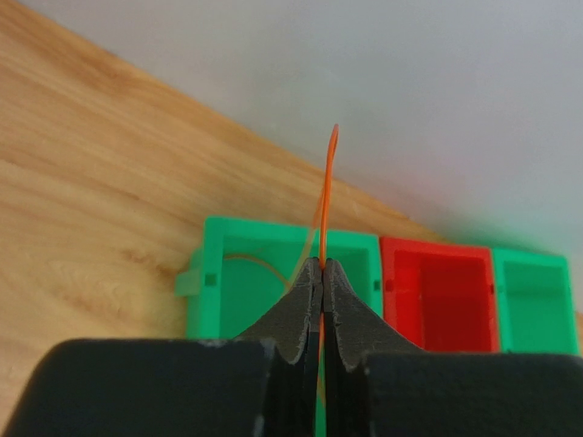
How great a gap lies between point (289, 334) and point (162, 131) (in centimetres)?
25.6

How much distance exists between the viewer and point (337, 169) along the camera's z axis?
34.9 cm

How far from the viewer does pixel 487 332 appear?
1.005 feet

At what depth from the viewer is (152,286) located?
27.5cm

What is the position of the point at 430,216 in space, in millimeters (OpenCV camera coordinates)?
(137, -2, 377)

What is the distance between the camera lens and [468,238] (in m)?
0.40

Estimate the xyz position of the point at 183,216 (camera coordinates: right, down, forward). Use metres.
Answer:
(-0.078, -0.001, 0.294)

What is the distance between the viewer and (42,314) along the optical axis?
24.5 centimetres

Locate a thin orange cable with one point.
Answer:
(327, 195)

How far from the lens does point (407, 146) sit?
0.29 m

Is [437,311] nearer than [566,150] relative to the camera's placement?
No

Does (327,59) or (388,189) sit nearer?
(327,59)

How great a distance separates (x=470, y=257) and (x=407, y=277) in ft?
0.25

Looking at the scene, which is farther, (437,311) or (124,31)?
(437,311)

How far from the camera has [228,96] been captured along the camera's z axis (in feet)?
0.99

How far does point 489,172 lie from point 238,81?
0.20 metres

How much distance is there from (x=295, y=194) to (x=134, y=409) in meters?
0.31

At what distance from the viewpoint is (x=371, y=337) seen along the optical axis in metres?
0.08
